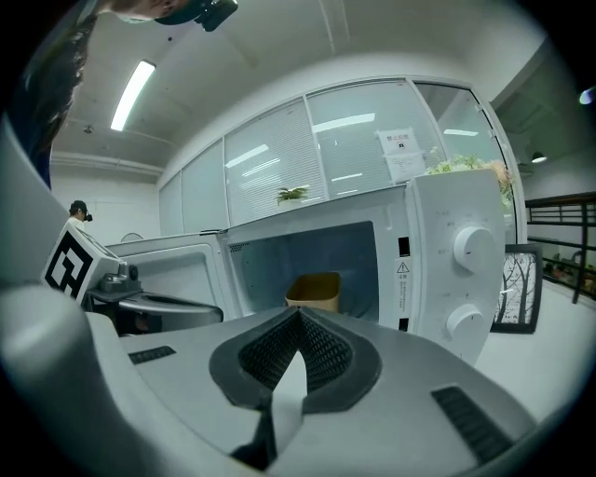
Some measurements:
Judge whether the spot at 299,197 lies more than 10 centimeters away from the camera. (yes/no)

Yes

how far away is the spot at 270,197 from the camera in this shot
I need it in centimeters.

Roughly 127.7 centimeters.

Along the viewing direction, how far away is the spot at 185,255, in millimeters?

Close to 224 millimeters.

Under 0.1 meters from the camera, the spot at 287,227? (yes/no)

No

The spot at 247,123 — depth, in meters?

Its depth is about 1.325 meters.

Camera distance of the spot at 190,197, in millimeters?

The depth is 1729 millimeters.

